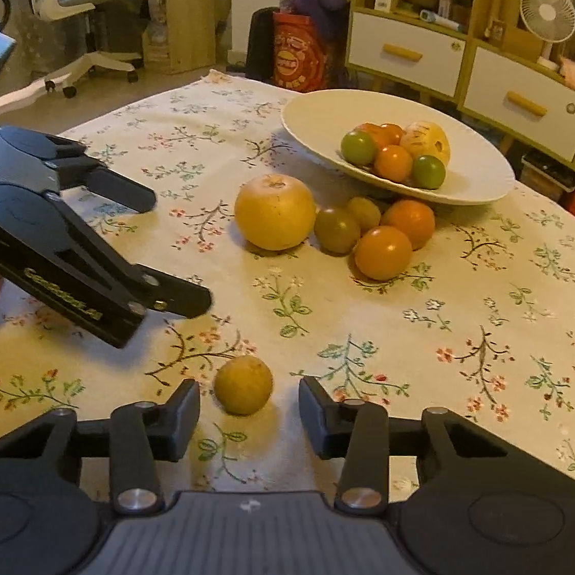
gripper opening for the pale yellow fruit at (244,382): 0.026 m
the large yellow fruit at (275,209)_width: 0.050 m
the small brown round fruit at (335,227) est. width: 0.029 m
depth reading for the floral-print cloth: 0.196 m
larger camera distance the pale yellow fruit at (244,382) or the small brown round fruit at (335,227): the small brown round fruit
